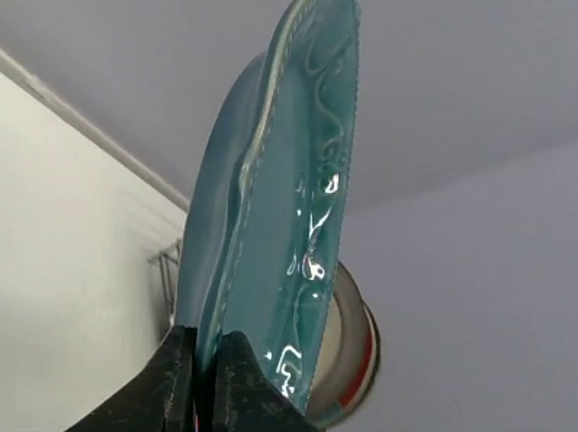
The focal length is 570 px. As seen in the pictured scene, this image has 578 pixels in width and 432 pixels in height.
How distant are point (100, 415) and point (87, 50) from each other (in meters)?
0.566

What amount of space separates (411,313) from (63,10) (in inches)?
26.66

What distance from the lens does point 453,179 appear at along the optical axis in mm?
986

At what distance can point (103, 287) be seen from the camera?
555 millimetres

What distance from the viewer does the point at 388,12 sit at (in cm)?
63.5

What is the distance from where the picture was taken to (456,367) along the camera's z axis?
88.7cm

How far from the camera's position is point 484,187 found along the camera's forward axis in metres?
0.977

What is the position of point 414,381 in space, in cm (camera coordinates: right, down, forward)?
(19.8, 26.3, 89.7)

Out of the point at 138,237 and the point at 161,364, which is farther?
the point at 138,237

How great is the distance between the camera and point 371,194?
38.80 inches

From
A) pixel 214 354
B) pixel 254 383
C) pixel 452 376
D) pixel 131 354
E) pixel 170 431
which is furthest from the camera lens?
pixel 452 376

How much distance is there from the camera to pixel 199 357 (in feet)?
0.401

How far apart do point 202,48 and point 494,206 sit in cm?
56.9

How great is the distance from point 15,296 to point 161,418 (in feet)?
1.311

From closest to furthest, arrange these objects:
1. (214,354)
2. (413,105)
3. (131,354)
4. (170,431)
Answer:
(170,431) → (214,354) → (131,354) → (413,105)

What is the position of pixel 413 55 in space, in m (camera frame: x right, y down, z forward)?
(0.144, -0.187, 0.705)

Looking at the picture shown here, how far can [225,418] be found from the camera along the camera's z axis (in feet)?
0.274

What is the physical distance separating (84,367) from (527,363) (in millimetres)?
659

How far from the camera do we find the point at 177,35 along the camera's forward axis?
594mm

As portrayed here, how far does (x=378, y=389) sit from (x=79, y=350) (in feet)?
1.857

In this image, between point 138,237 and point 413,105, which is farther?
point 413,105

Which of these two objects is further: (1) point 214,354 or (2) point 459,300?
(2) point 459,300

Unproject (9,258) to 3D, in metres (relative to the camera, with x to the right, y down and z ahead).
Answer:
(-0.226, 0.034, 0.438)
